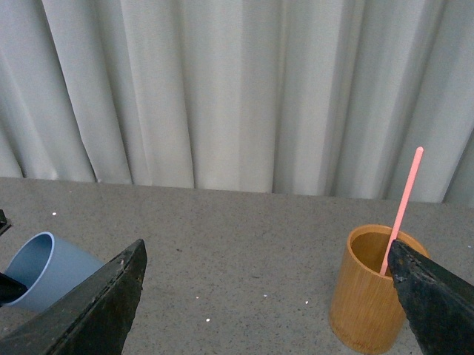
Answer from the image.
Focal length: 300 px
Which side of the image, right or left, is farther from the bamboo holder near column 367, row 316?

left

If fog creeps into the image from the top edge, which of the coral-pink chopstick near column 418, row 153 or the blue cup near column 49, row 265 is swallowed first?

the coral-pink chopstick

